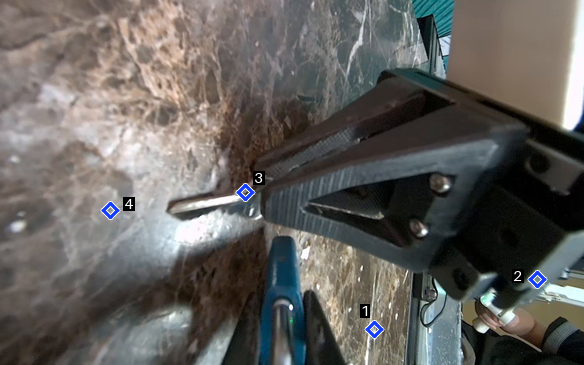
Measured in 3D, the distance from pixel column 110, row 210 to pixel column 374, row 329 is 0.22 metres.
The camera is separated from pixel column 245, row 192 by 0.10 metres.
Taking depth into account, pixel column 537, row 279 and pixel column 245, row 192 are 0.11 metres apart.
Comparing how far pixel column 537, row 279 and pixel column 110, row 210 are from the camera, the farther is pixel column 537, row 279.
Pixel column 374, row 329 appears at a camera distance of 0.22 metres.
